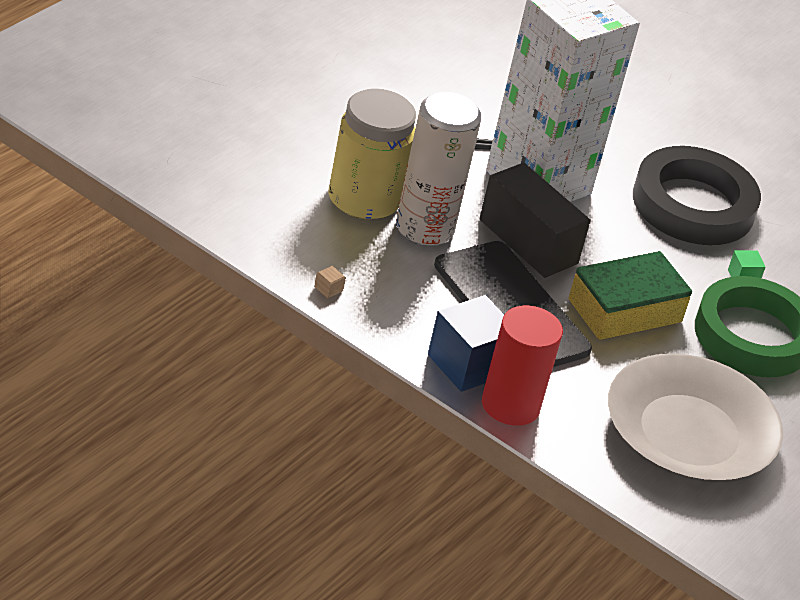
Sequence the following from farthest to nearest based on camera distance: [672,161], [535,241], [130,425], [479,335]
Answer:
[130,425] → [672,161] → [535,241] → [479,335]

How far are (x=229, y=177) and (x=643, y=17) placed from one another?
53.6 cm

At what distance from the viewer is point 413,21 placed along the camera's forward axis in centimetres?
225.3

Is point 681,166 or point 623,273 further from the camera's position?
point 681,166

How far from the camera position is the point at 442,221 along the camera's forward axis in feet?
6.47

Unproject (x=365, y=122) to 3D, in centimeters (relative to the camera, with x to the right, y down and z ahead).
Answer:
(-2.9, -15.1, 194.1)

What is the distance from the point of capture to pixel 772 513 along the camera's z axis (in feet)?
5.95

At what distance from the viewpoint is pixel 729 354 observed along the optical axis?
1.93 metres

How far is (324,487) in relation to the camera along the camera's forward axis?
105.15 inches

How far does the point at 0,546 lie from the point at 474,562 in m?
0.54

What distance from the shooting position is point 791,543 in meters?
1.79

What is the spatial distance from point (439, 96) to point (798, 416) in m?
0.40

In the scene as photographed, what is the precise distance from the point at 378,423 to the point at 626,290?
0.88 metres

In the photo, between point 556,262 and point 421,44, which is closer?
point 556,262

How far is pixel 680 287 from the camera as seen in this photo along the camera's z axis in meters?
1.95

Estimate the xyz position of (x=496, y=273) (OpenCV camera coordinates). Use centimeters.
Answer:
(8.3, -2.3, 196.8)

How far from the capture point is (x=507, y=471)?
183.3 cm
